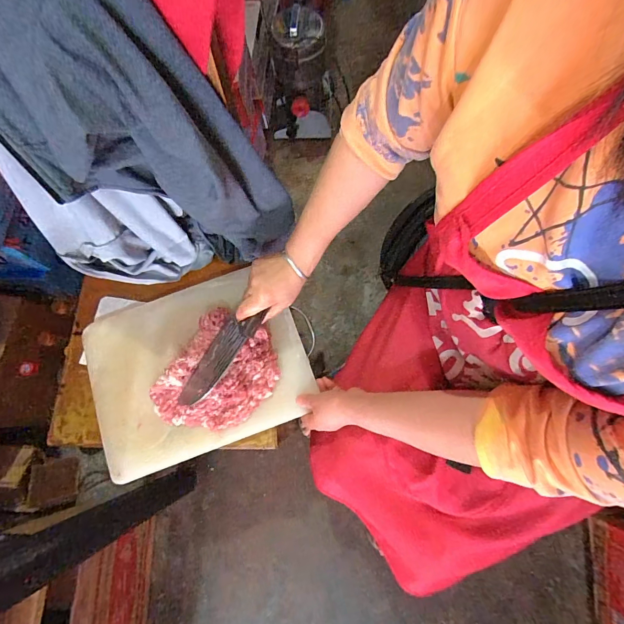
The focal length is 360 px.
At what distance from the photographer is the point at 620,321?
0.707 feet

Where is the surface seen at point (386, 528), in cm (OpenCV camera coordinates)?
(10.9, 31.7, 52.7)

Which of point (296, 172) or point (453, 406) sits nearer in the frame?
point (453, 406)

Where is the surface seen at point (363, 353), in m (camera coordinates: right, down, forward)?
(0.083, 0.067, 0.579)

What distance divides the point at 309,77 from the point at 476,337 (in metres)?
0.909

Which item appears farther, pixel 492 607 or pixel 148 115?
pixel 492 607

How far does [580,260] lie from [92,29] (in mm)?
407

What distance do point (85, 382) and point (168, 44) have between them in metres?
0.537

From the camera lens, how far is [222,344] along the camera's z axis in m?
0.552

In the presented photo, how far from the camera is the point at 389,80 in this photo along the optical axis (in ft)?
1.122

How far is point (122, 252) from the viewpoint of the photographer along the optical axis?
0.519 meters

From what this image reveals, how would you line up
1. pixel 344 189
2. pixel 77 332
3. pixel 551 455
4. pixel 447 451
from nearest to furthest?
1. pixel 551 455
2. pixel 447 451
3. pixel 344 189
4. pixel 77 332

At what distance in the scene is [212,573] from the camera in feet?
2.871

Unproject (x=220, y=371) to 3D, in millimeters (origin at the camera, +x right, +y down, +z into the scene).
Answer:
(-133, 87, 524)

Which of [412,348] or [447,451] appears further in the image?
[412,348]

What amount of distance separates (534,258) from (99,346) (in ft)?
2.070

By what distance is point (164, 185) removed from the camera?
0.425m

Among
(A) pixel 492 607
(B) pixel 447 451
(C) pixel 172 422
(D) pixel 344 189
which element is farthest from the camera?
(A) pixel 492 607

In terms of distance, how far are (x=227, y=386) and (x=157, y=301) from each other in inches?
7.93

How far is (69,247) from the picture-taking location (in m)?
0.505

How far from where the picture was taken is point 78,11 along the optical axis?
0.924 ft

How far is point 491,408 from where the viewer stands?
357mm

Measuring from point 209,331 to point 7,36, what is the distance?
0.394 m
